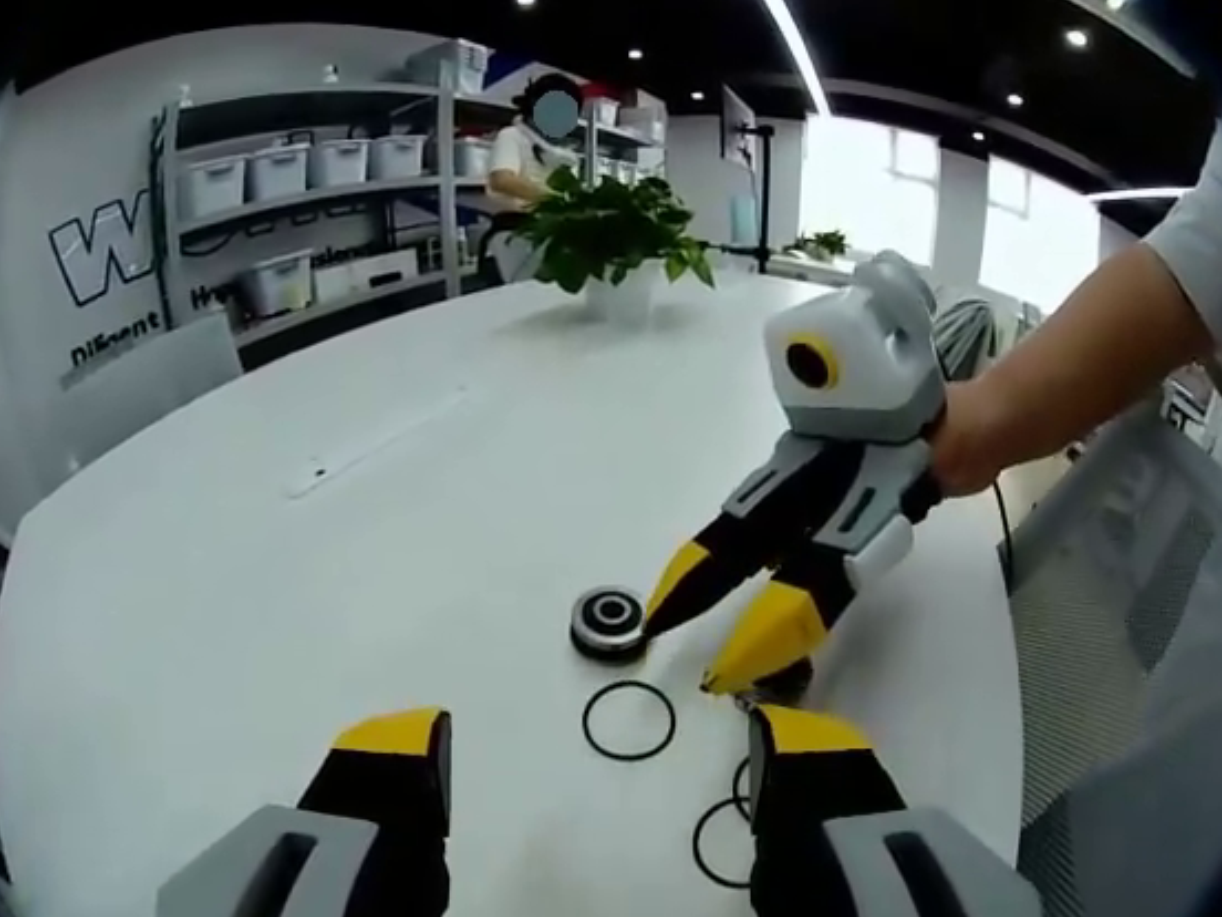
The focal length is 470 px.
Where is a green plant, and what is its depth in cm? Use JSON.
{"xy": [592, 231], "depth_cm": 72.0}
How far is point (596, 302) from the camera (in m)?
0.841
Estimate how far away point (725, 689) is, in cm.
16.0
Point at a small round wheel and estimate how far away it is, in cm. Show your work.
Pixel: (607, 619)
Edge pixels: (608, 588), (608, 663)
Size in pixels = 663 - 588 = 75 px
Physical size ≈ 4.0 cm
Distance = focal length × physical size / size in pixels = 470 × 4.0 / 75 = 25.1 cm
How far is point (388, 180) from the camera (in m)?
1.629
